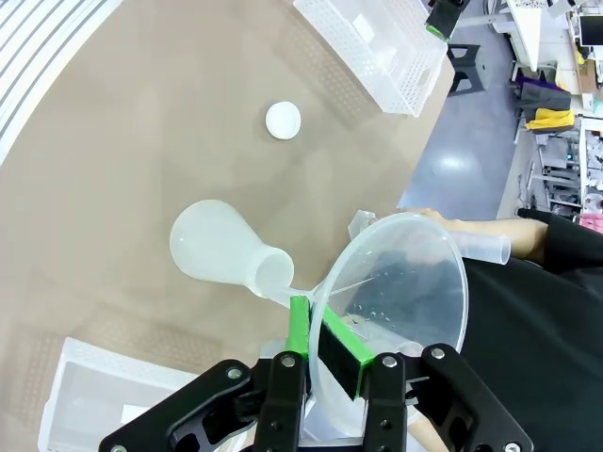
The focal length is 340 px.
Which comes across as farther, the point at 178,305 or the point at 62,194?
the point at 178,305

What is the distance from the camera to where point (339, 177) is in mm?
565

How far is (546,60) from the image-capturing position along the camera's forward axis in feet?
8.816

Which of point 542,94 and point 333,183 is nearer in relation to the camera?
point 333,183

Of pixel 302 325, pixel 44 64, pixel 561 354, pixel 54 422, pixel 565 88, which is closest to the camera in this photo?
pixel 302 325

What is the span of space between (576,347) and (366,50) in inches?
22.46

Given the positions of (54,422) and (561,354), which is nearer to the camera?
(54,422)

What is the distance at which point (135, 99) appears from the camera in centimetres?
34.9

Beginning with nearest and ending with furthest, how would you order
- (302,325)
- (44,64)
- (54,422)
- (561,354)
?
(302,325) → (44,64) → (54,422) → (561,354)

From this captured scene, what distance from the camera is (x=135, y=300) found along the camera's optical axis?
1.283 ft

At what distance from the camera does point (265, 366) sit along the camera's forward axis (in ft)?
0.362

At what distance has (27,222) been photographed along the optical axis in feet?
0.963

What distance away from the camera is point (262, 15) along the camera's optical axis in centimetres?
42.4

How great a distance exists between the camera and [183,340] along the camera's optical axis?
44.1 cm

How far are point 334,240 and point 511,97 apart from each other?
154.06 inches

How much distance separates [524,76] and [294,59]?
149.64 inches

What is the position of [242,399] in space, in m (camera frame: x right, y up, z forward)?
(-0.019, -0.053, 0.099)

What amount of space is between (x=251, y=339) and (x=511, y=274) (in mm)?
462

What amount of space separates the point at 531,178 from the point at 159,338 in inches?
204.65

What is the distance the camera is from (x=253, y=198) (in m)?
0.473

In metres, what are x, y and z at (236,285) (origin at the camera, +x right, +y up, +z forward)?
(-0.094, -0.078, 0.480)

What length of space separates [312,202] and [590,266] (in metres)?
0.531

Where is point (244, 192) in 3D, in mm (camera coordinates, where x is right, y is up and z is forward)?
(-79, 53, 462)
